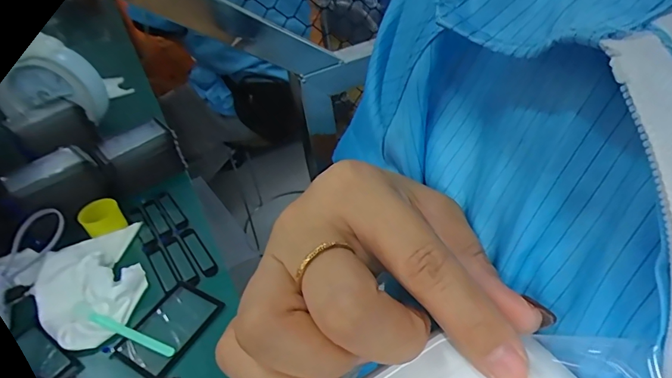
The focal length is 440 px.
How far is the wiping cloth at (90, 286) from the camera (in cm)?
41.3
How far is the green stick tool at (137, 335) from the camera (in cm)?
37.7
